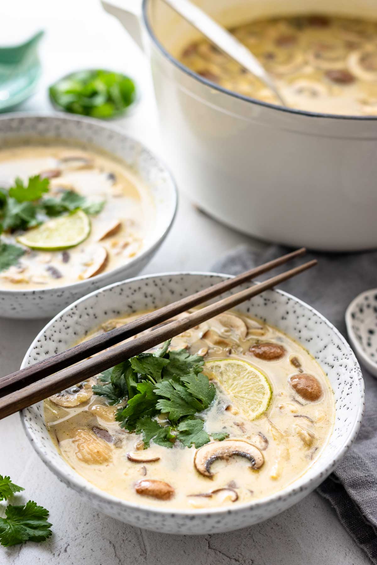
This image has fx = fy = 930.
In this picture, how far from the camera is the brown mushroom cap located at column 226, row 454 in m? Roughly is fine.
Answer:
About 0.47 metres
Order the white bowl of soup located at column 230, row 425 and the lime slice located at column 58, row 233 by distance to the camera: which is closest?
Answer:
The white bowl of soup
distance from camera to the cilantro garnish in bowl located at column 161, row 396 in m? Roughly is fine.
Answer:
About 0.49 metres
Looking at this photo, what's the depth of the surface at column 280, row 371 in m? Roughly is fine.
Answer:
About 0.52 metres
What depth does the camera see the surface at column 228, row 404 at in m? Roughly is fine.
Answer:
About 0.50 metres
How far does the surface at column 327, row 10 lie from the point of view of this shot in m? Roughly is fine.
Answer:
About 0.79 metres
